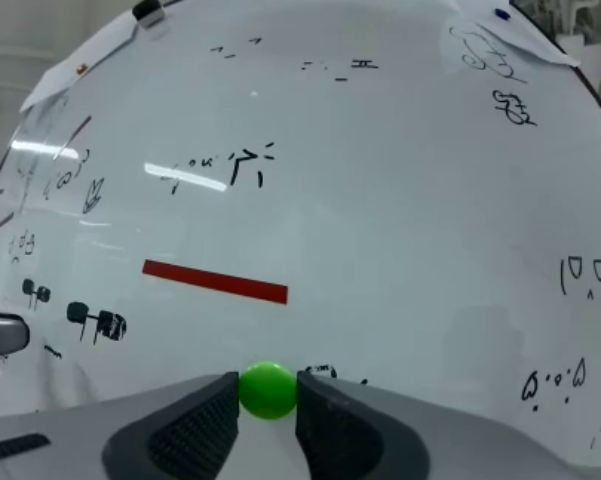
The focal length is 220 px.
Is the point at x=146, y=100 farther from the camera than the point at x=395, y=332? Reply YES or NO.
Answer:
YES
The point at x=414, y=126 closer than 30 centimetres to the lens? Reply YES or NO.
Answer:
YES
Compute the norm of the vector from the point at x=230, y=264 to the point at x=414, y=126. Measure in cm.
Answer:
16.2 centimetres
What's the depth to the point at x=230, y=264 in cm?
Answer:
13.1 centimetres
How far away does the point at x=309, y=177 sit from the point where this was shot in cm?
Answer:
14.5 centimetres
